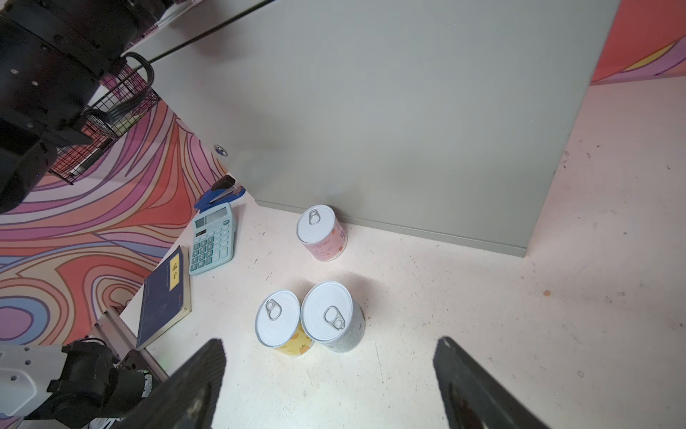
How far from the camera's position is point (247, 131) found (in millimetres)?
372

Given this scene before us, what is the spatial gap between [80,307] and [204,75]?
65.1cm

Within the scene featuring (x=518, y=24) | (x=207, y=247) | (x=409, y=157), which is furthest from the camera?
(x=207, y=247)

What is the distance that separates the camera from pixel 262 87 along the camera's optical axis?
28.4 cm

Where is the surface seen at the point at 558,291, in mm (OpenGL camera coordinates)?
(271, -85, -282)

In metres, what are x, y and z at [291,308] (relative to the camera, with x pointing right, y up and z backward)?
(-0.054, -0.126, -0.342)

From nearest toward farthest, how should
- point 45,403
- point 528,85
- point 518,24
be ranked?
point 518,24 → point 528,85 → point 45,403

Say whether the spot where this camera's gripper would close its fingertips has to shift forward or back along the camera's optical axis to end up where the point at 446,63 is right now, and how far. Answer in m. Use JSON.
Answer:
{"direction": "forward", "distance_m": 0.086}

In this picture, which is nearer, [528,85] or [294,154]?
[528,85]

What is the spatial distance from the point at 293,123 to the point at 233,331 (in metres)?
0.353

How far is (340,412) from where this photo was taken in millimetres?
301

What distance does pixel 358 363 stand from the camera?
324mm

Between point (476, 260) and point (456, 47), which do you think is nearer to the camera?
point (456, 47)

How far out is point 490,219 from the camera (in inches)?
11.40

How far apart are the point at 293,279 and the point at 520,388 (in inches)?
13.08

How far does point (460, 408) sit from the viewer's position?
80 millimetres

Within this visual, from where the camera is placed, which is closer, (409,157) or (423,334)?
(409,157)

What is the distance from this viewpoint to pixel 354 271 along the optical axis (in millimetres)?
403

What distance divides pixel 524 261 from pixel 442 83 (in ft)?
0.840

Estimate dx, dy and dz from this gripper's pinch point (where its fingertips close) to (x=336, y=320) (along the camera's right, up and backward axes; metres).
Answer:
(0.010, -0.077, -0.211)

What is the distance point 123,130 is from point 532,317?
748mm

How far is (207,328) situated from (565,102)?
0.567m

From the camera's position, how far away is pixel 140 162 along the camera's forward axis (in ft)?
2.124

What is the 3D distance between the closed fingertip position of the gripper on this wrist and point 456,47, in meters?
0.199

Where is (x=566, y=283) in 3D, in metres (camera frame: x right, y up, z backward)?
(0.281, -0.077, -0.283)

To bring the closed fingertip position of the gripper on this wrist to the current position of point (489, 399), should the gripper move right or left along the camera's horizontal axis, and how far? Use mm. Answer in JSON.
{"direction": "right", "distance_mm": 46}

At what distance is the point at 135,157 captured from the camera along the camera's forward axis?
0.637 m
